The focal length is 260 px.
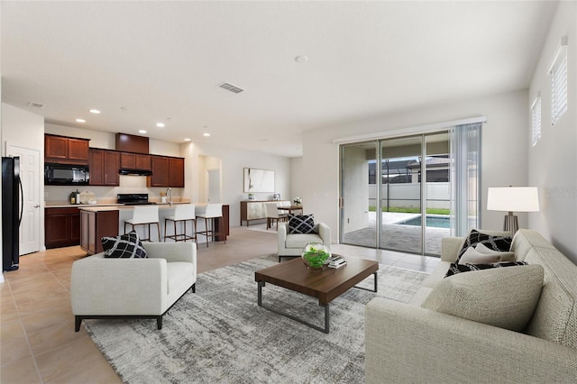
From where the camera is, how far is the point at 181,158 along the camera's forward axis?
7.91 metres

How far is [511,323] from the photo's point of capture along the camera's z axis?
3.71 ft

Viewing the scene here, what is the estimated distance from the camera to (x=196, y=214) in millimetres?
5785

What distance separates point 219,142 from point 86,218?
13.5 ft

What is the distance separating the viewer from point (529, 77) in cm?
354

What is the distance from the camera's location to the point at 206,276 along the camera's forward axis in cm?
360

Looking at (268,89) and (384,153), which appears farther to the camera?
(384,153)

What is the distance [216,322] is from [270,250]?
300cm

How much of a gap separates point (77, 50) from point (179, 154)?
18.2 ft

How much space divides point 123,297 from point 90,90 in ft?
11.0

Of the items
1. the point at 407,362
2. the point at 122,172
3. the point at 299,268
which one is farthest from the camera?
the point at 122,172

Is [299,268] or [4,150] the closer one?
[299,268]

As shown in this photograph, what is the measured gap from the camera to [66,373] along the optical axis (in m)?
1.72

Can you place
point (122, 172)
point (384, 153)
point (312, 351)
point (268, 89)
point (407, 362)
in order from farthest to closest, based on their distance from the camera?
point (122, 172) > point (384, 153) > point (268, 89) > point (312, 351) > point (407, 362)

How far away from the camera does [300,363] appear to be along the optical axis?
5.85 ft

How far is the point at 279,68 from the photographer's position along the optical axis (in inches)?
127

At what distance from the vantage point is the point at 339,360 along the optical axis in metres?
1.82

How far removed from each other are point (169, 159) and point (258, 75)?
17.3 ft

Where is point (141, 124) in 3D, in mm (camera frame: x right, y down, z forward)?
(-3326, -1515, 5906)

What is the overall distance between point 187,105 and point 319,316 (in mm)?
4024

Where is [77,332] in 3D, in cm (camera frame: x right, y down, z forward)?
(-178, 118, 221)

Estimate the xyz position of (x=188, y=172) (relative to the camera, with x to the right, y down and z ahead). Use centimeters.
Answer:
(-304, -59, 798)
